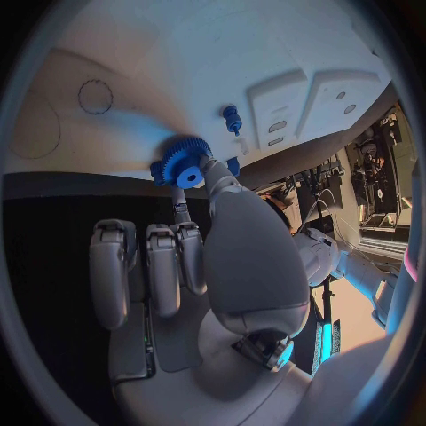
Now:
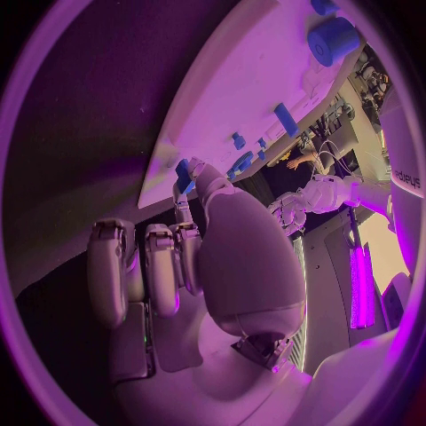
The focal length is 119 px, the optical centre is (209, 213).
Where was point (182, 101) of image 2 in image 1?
out of view
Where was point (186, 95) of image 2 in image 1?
out of view
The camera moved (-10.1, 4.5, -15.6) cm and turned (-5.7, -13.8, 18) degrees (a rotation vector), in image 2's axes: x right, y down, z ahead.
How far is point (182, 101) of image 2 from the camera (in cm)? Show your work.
Match in image 1: out of view, so can't triangulate
Depth ~ 6.8 cm
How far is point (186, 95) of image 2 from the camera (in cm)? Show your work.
Match in image 1: out of view, so can't triangulate
Depth ~ 6.5 cm
